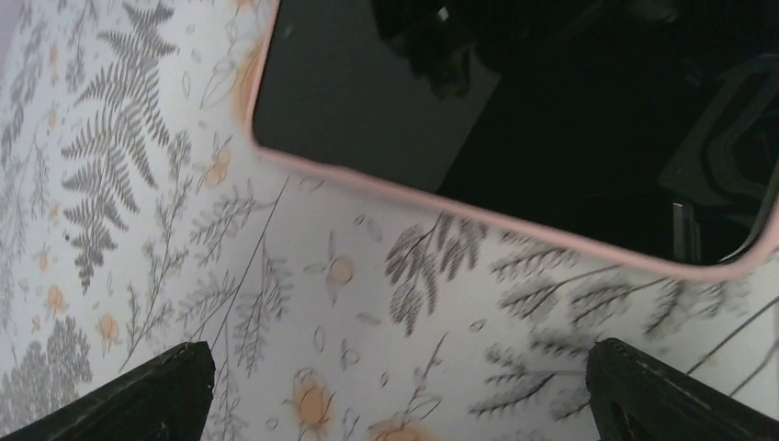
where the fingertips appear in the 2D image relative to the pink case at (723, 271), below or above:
Below
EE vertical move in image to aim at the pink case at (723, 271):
Up
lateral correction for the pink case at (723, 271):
Right
